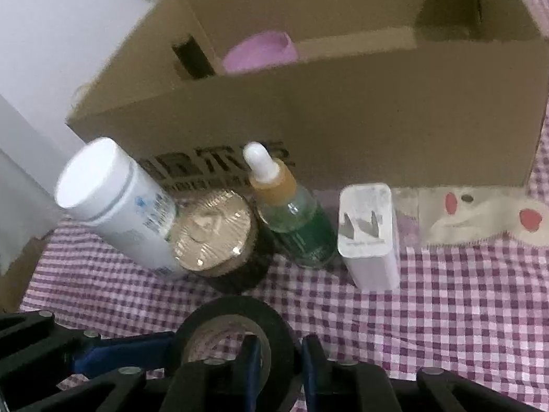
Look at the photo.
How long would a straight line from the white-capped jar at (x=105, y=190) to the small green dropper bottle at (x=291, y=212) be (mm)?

108 mm

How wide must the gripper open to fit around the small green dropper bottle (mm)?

30 mm

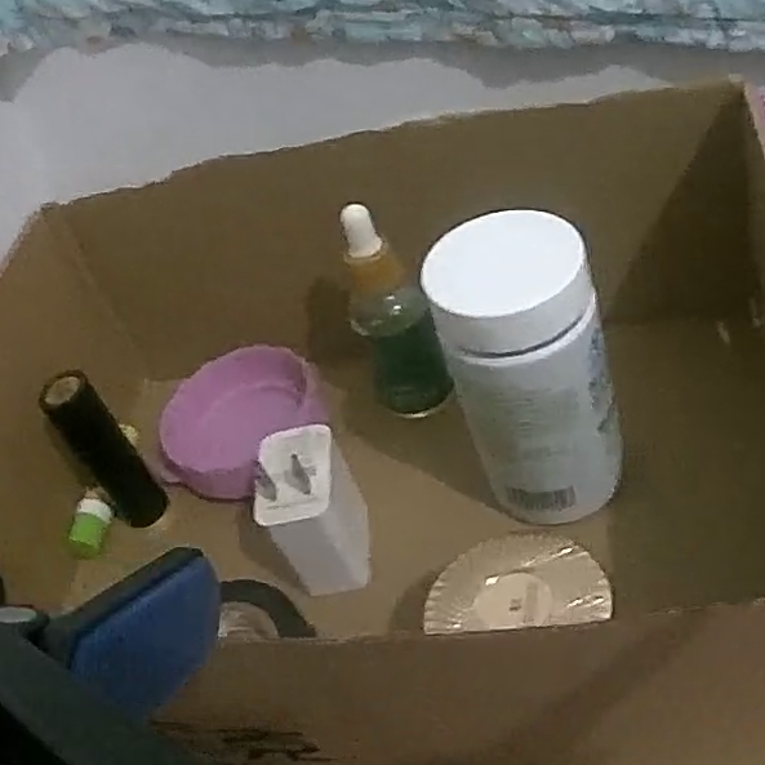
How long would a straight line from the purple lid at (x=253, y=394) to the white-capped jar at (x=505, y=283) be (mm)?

170 mm

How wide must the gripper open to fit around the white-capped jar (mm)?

49 mm

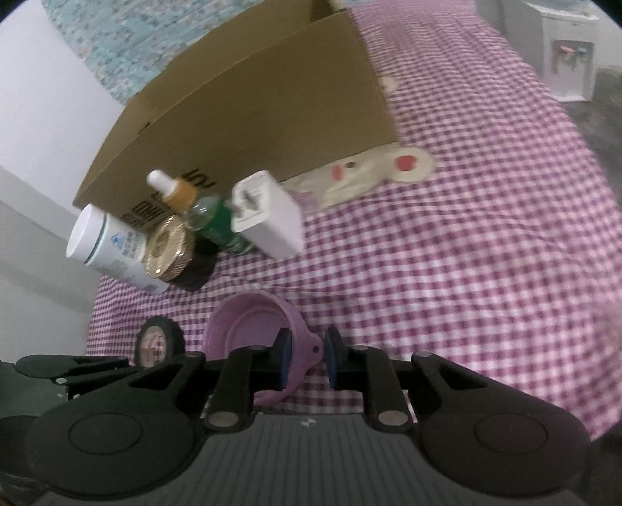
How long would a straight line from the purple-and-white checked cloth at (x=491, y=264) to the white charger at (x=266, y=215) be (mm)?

131 mm

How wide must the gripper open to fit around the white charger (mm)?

64 mm

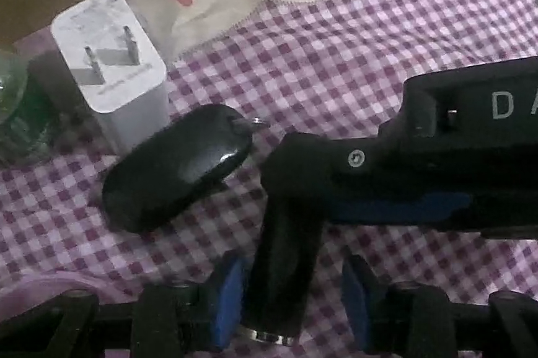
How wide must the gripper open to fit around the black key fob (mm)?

30 mm

